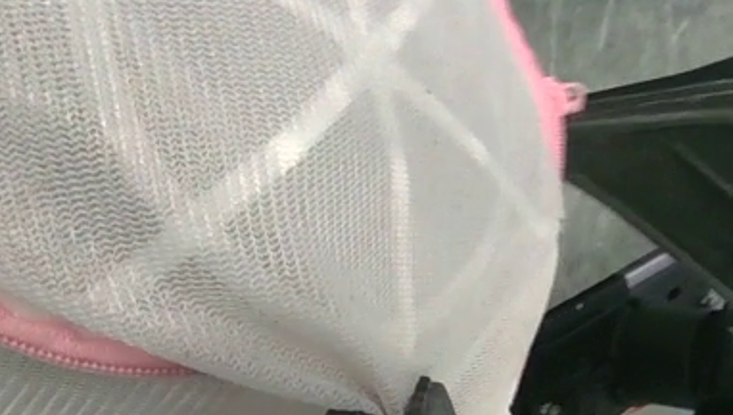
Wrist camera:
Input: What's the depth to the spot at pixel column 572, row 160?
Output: 8.3 inches, roughly.
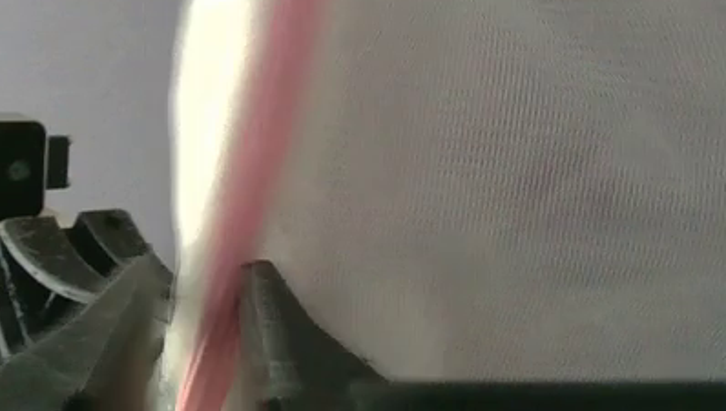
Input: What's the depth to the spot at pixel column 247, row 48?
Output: 5.2 inches, roughly.
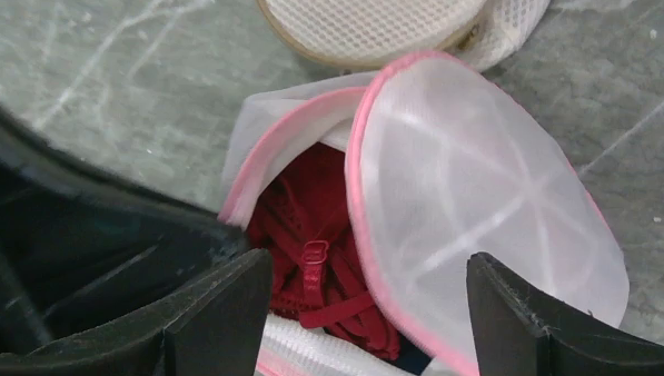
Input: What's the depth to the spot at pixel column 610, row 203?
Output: 10.5 inches, roughly.
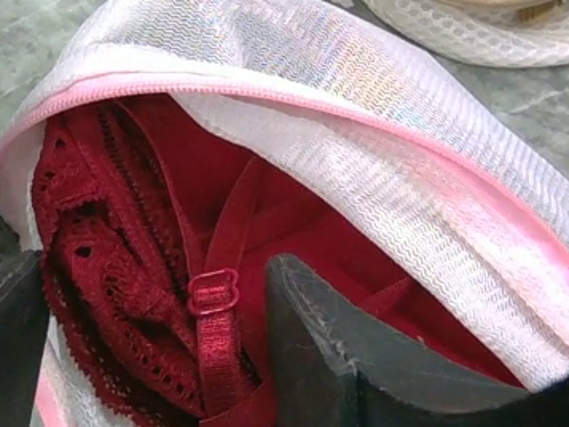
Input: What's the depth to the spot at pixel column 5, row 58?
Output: 9.9 inches, roughly.
